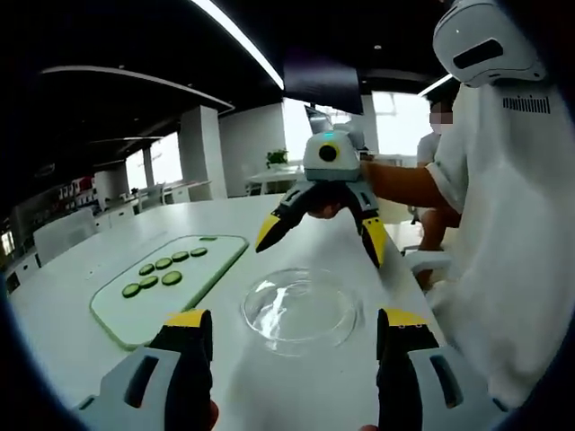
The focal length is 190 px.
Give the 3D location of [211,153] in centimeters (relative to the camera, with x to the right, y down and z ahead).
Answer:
(-197.9, -160.4, 411.0)

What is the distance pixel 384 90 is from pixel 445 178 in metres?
5.13

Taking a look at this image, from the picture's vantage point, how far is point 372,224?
19.1 centimetres

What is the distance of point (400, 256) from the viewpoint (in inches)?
9.27

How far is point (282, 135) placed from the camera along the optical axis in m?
4.67

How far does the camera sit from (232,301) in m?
0.19

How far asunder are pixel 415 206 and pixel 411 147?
500.2cm

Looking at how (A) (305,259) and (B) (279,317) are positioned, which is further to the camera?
(A) (305,259)

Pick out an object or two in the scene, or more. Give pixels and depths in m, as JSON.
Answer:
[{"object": "petri dish", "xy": [299, 310], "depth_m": 0.170}]

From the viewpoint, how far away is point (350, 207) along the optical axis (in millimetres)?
242

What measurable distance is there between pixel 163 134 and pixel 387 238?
6.33 m

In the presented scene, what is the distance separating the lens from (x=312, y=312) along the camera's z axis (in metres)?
0.17

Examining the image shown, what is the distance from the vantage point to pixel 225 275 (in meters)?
0.24

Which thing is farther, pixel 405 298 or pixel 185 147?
pixel 185 147

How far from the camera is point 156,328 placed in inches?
5.18

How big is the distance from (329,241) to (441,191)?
24.2cm

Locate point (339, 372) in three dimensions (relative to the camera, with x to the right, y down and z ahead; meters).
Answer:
(0.032, 0.108, 0.099)

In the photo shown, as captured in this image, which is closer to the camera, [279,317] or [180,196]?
[279,317]
